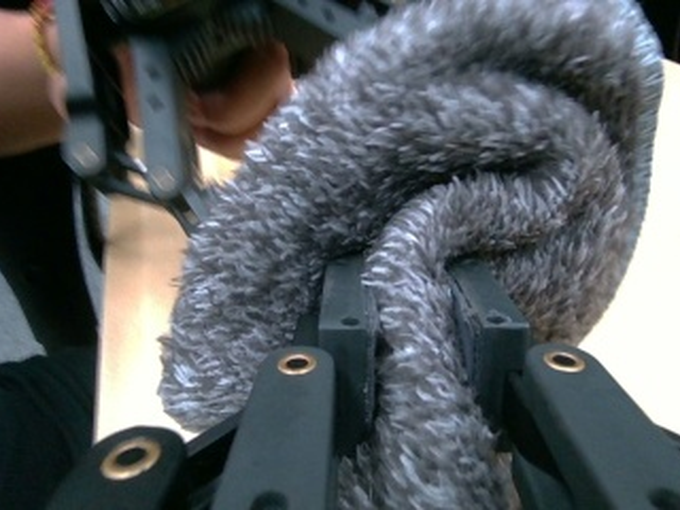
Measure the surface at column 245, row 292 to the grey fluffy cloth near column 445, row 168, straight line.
around 4.2 cm

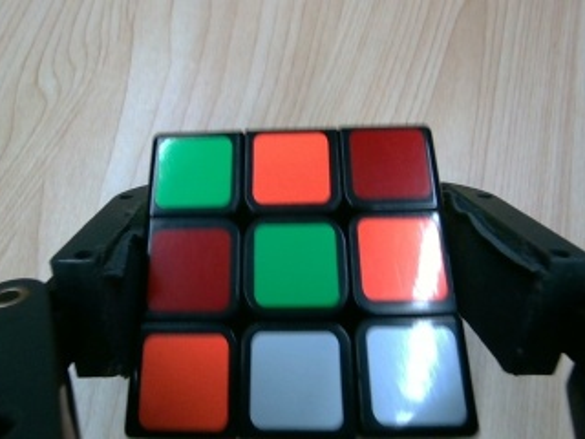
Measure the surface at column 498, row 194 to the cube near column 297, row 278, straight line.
around 9.4 cm

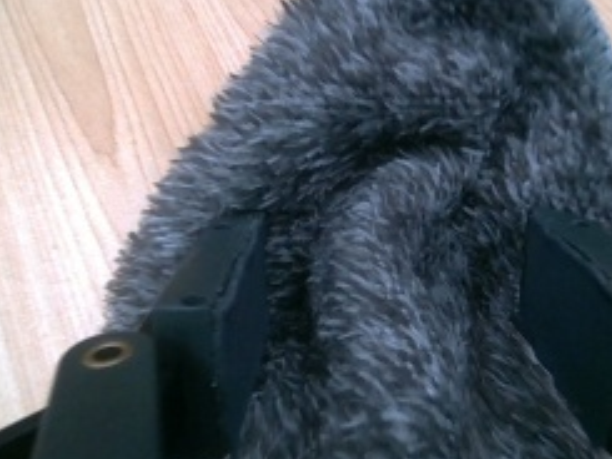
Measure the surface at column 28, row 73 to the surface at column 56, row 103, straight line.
around 1.5 cm

